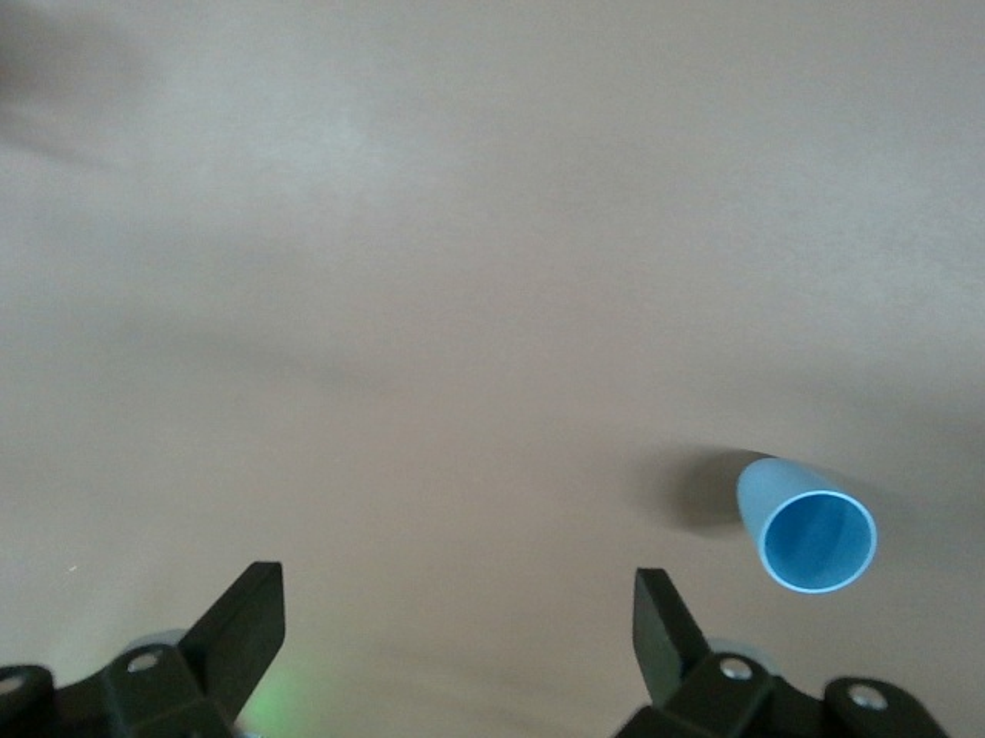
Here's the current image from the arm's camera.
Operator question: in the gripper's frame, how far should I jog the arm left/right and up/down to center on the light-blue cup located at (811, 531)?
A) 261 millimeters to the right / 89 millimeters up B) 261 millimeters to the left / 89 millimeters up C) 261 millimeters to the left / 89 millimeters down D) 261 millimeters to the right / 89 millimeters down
D
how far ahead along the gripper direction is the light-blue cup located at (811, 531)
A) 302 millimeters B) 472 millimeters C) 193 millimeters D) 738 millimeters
A
